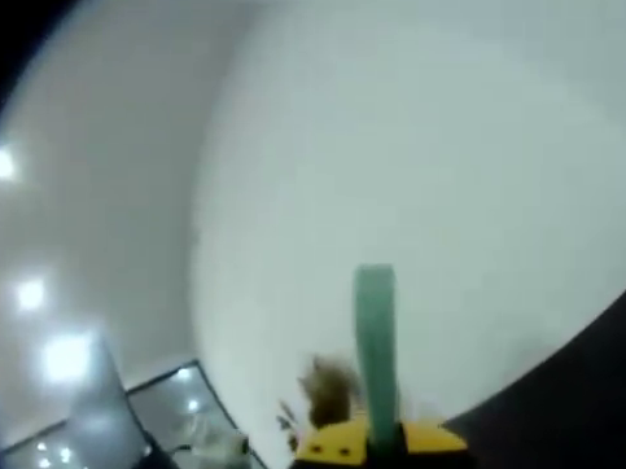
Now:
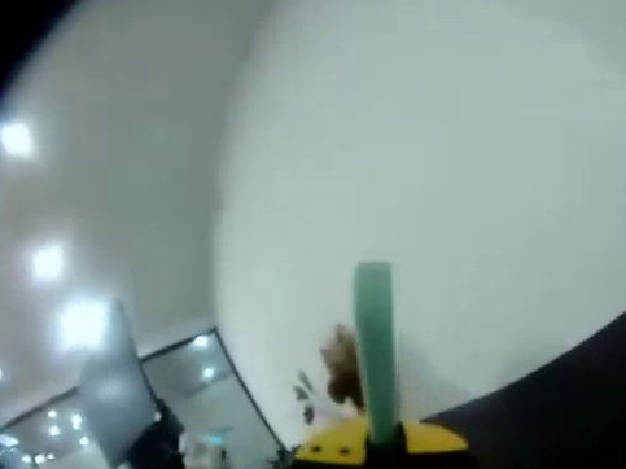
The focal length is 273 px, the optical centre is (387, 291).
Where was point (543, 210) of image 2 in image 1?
[499, 234]
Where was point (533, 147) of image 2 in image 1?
[486, 174]
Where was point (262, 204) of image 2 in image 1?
[236, 238]
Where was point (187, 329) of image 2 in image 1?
[169, 362]
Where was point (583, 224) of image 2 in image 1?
[539, 244]
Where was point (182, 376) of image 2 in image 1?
[167, 409]
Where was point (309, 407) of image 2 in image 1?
[292, 435]
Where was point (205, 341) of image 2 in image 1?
[188, 373]
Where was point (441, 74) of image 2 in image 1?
[398, 107]
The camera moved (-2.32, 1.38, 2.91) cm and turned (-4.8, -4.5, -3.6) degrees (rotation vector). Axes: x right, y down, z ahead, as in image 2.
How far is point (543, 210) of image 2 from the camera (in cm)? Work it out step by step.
Match in image 1: (499, 234)
Lens distortion: too large to triangulate
Depth by eye ≈ 38.9 cm
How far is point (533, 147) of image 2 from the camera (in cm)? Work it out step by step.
Match in image 1: (486, 174)
Lens distortion: too large to triangulate
Depth by eye ≈ 36.1 cm
